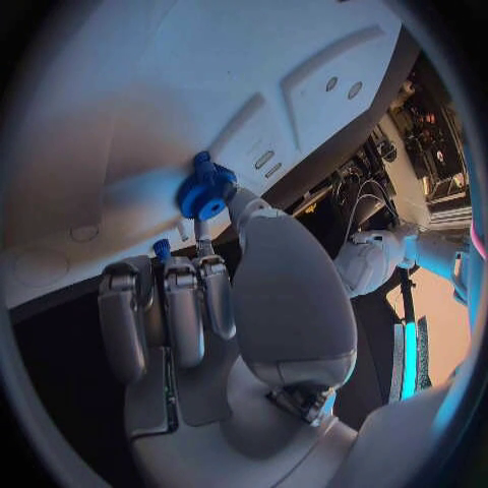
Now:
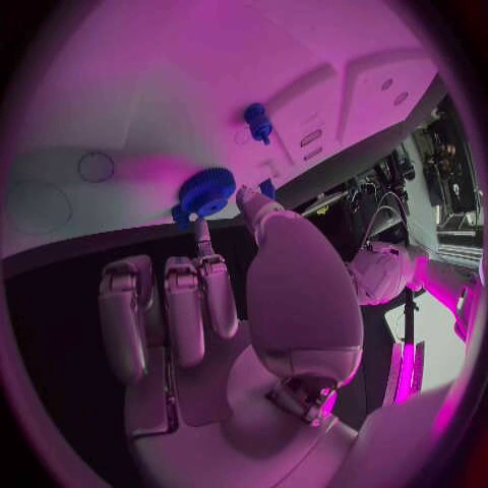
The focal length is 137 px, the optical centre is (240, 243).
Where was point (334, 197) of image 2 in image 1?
[320, 193]
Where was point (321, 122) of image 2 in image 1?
[267, 145]
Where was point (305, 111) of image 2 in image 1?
[247, 142]
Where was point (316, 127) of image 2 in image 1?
[265, 150]
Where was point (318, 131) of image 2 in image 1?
[270, 152]
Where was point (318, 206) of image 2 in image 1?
[307, 205]
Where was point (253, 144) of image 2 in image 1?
hidden
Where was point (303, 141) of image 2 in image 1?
[257, 164]
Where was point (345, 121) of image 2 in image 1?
[297, 133]
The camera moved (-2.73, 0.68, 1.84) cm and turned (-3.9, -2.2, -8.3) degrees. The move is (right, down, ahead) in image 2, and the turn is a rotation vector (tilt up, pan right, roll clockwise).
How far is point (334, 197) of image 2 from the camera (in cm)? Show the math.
In image 1: (320, 193)
Lens distortion: too large to triangulate
Depth by eye ~ 120.7 cm
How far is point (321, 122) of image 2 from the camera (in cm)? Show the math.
In image 1: (267, 145)
Lens distortion: too large to triangulate
Depth by eye ~ 8.8 cm
